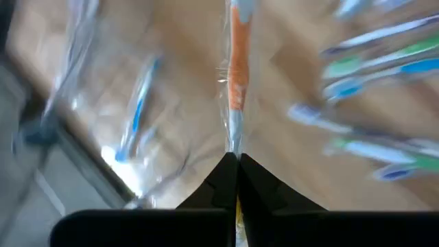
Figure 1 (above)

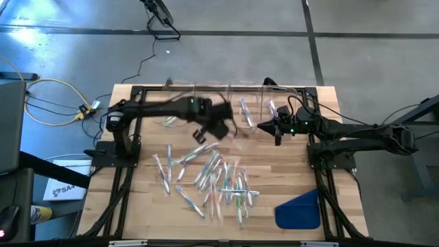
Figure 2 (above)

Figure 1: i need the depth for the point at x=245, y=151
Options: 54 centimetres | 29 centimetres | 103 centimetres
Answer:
29 centimetres
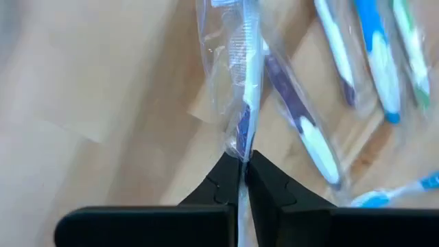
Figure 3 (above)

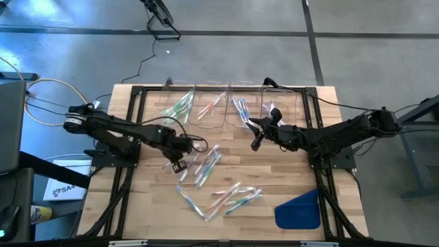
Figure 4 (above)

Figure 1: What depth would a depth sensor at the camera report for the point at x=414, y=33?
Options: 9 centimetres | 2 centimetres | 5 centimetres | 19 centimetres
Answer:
19 centimetres
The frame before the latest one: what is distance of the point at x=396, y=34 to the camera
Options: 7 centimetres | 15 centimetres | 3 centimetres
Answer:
15 centimetres
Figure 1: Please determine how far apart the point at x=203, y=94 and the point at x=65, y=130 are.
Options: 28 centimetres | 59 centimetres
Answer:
28 centimetres
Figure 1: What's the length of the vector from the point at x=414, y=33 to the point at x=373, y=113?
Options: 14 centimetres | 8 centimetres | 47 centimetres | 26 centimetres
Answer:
8 centimetres
